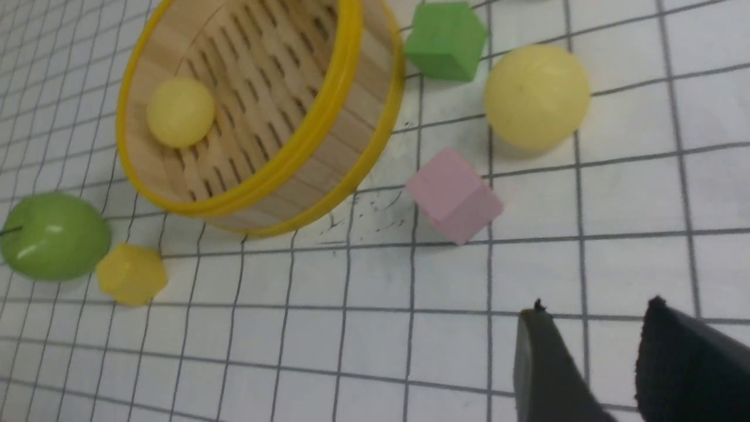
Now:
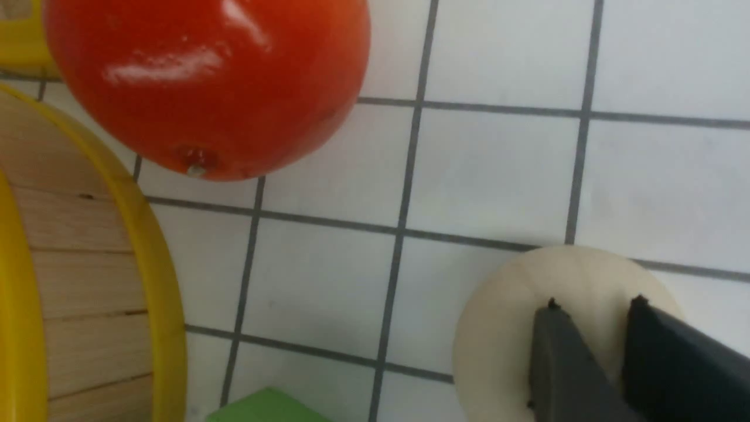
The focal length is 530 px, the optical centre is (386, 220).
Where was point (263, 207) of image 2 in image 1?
out of view
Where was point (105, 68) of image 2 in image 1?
out of view
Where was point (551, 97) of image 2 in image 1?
out of view
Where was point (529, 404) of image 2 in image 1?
on the gripper
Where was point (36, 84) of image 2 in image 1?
out of view
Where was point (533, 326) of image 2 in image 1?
on the gripper
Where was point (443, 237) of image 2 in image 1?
out of view
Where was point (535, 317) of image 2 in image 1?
on the gripper
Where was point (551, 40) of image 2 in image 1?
out of view
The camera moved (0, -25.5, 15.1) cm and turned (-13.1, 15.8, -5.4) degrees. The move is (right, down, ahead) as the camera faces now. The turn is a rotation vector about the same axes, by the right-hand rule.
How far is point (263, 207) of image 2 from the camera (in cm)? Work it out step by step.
Same point in image 1: out of view, so can't triangulate
Estimated depth ≈ 17.2 cm
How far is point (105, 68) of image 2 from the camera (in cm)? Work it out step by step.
Same point in image 1: out of view, so can't triangulate
Estimated depth ≈ 11.1 cm
